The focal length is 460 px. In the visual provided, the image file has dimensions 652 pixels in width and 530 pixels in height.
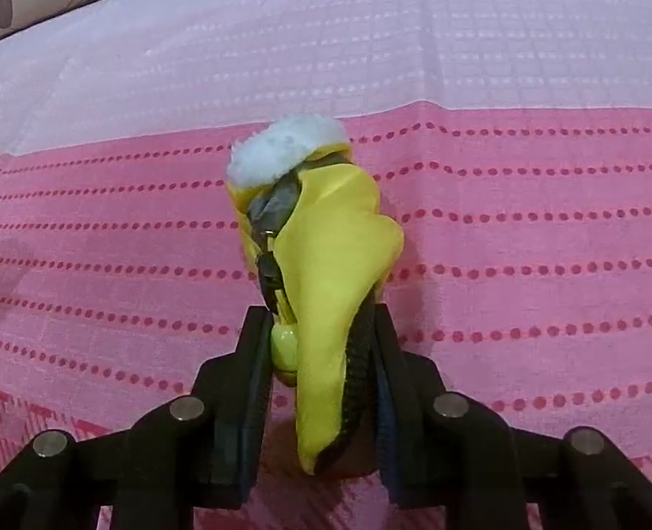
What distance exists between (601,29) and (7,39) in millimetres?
524

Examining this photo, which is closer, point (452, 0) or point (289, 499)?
point (289, 499)

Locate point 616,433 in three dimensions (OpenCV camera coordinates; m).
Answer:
(0.073, 0.046, 0.094)

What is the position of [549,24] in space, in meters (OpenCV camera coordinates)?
(0.113, -0.116, 0.185)

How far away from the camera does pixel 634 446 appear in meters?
0.091

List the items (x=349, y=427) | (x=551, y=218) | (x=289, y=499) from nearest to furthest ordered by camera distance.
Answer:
(x=349, y=427) → (x=289, y=499) → (x=551, y=218)

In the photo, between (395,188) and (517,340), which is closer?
(517,340)

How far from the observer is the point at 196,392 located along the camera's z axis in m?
0.087

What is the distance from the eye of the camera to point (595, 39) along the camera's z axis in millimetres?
174

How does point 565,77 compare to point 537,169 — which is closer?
point 537,169

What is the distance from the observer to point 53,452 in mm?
65

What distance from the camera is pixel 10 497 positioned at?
5.3cm

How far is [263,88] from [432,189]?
0.324ft

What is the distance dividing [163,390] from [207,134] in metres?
0.112

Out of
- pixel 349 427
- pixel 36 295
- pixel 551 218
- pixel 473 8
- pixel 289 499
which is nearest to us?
pixel 349 427

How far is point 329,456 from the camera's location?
0.082 metres

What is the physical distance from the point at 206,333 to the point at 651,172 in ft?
0.530

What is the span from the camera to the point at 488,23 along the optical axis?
0.634 feet

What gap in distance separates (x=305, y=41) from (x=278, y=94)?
0.144 ft

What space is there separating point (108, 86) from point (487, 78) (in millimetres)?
208

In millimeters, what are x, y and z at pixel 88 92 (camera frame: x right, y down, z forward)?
(-145, -101, 237)

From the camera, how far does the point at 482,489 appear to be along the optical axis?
6.1cm

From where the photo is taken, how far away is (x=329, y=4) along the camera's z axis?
9.01 inches
